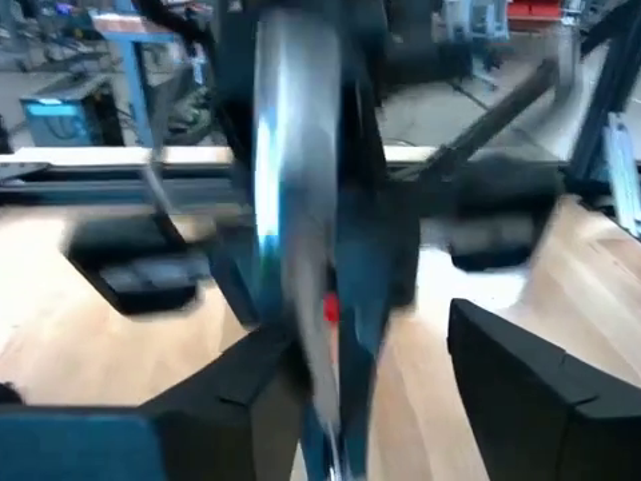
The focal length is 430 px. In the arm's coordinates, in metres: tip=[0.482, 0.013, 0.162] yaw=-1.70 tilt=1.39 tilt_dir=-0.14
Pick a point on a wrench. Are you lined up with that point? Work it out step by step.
Wrench: pixel (291, 201)
Going straight down, the gripper lands at: (379, 404)
Gap right in the picture ≈ -0.025 m
Gap up in the picture ≈ 0.011 m
Picture right, in the arm's axes = (cos(yaw), sin(yaw)) = (cos(-1.70), sin(-1.70)) = (-0.129, -0.992)
Picture up, in the arm's axes = (-sin(yaw), cos(yaw)) = (0.992, -0.129)
Move = gap right * picture right + gap up * picture up = -0.025 * (-0.129, -0.992) + 0.011 * (0.992, -0.129) = (0.014, 0.023) m
Goal = tip + move = (0.482, 0.013) + (0.014, 0.023) = (0.496, 0.036) m
Length of the move = sqrt(0.014^2 + 0.023^2) = 0.027 m
Lined up (within 0.02 m)? 0.027 >= 0.02, so no
